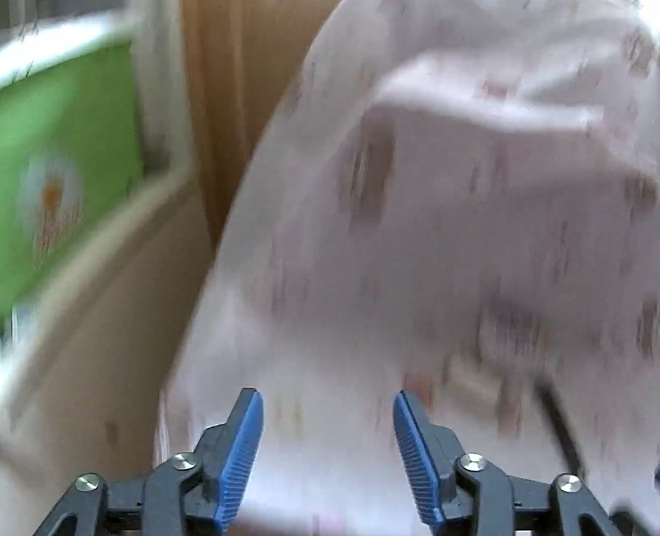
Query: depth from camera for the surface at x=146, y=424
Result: 464 millimeters
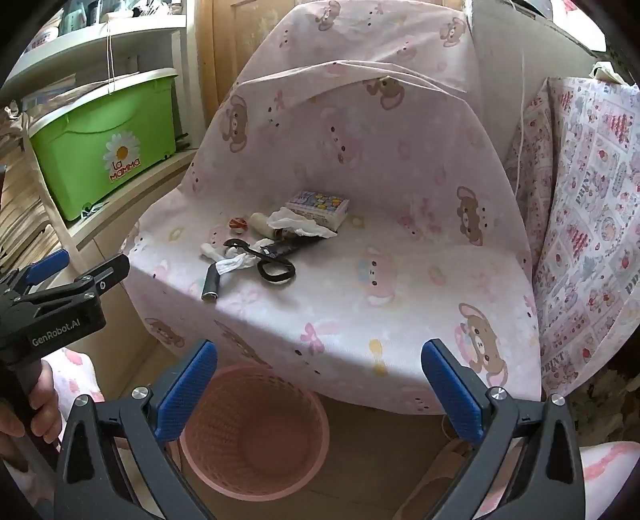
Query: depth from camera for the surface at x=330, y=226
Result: 311 millimeters
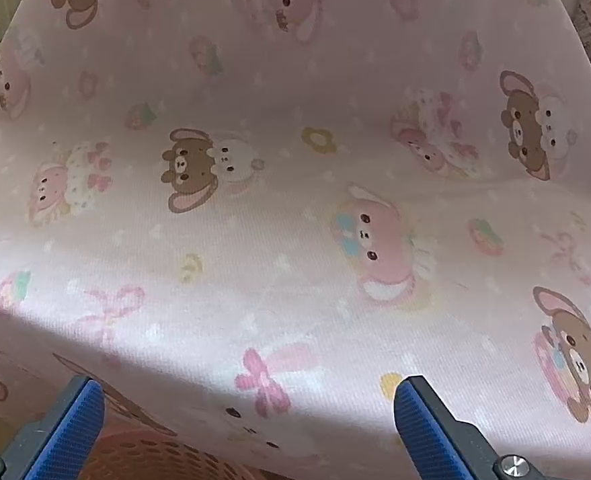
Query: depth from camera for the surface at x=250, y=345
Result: 169 millimeters
